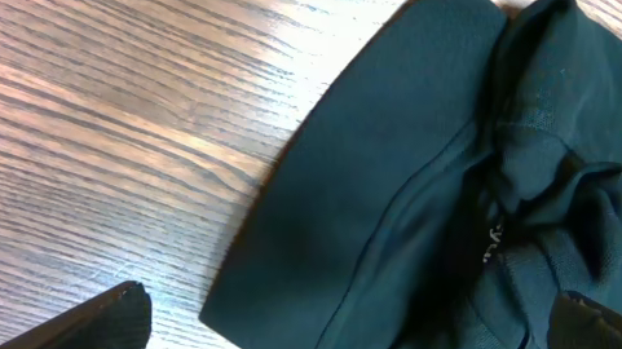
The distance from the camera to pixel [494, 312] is 16 centimeters.
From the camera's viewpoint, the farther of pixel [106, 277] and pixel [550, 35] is pixel [106, 277].
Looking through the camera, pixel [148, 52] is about 18 centimeters away.
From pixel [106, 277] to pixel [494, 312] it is 17 centimeters.
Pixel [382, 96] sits 19 centimeters from the camera.
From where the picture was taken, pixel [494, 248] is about 17 centimeters away.
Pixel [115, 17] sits 17 centimeters from the camera.
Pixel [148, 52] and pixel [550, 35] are 16 centimeters apart.
